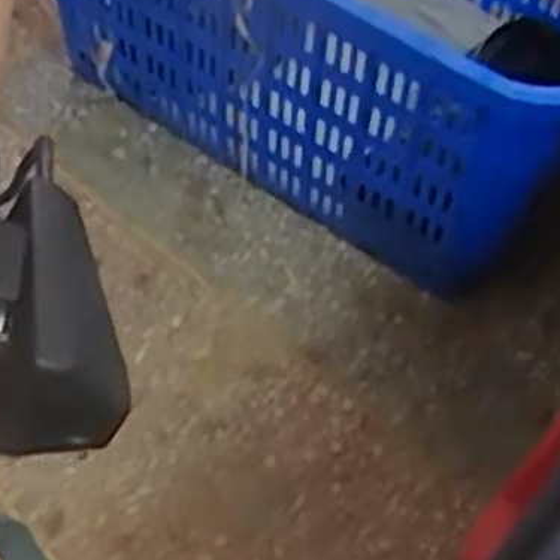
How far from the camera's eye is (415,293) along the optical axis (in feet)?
3.603

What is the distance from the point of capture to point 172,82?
1.158 meters

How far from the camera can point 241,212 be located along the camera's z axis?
1196mm

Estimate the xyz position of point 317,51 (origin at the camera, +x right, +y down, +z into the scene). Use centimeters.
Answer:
(3.3, -20.3, 97.1)

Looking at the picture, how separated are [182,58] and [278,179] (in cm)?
15.9

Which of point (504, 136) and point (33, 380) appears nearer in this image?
point (33, 380)

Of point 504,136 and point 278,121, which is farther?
point 278,121

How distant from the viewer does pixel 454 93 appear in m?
0.889

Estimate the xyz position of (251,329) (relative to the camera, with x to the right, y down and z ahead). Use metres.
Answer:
(-0.030, 0.051, 1.140)

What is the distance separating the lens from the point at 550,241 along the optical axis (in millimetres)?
1267

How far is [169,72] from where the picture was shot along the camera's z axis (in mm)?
1153

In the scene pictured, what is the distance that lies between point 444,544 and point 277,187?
400 millimetres

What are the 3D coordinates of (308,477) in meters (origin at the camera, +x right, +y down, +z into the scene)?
(0.026, 0.187, 1.055)

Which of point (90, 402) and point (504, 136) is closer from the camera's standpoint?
point (90, 402)

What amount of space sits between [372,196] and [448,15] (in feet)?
1.149

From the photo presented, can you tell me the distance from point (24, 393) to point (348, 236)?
0.923 metres

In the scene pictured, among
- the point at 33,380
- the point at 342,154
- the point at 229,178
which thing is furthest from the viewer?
the point at 229,178

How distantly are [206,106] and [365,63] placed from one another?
0.255m

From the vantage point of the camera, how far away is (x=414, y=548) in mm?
983

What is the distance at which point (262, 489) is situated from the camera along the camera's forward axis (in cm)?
105.8

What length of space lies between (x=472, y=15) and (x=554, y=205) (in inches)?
9.87

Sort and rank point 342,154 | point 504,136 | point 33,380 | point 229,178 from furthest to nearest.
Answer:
1. point 229,178
2. point 342,154
3. point 504,136
4. point 33,380

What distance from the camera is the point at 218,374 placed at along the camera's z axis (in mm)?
1113
